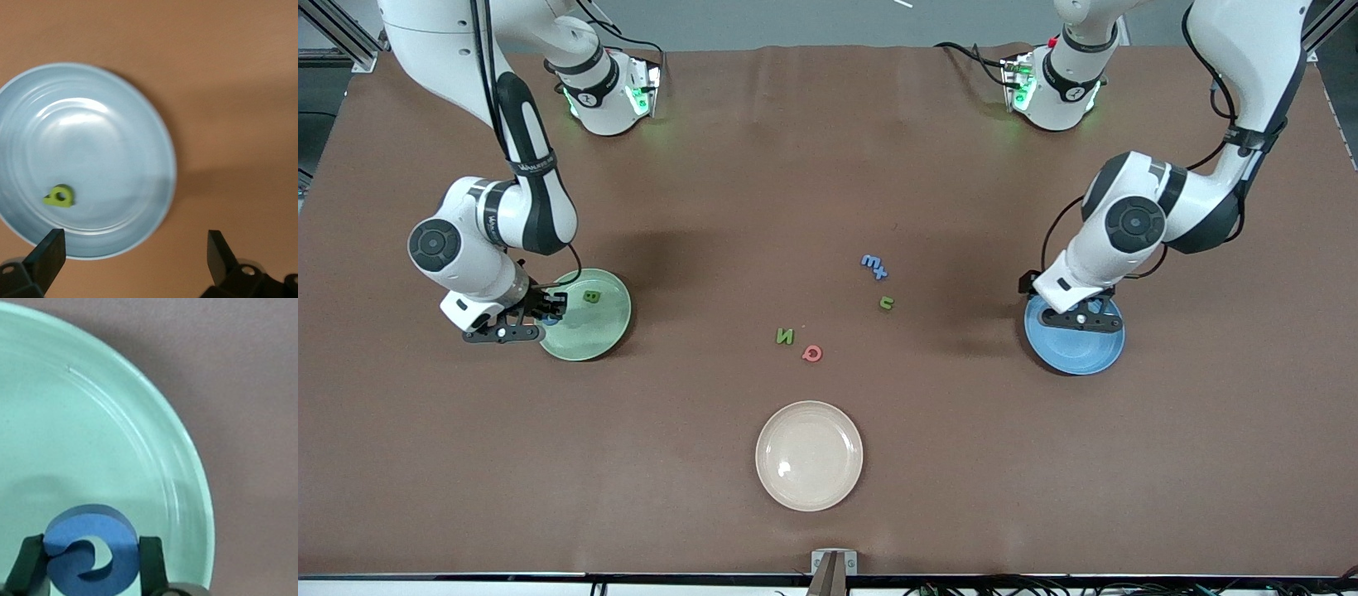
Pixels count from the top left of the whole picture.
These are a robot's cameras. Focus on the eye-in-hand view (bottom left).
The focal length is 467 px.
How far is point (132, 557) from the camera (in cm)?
15.0
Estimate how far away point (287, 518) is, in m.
0.21
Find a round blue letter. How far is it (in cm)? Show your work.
Pixel: (90, 554)
Edge pixels: (51, 559), (138, 547)
Span in pixels = sqrt((138 - 51)^2 + (559 - 547)^2) = 88 px
Real span ≈ 2.8 cm
Depth = focal length * real span / span in pixels = 467 * 2.8 / 88 = 14.9 cm
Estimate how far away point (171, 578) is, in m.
0.20
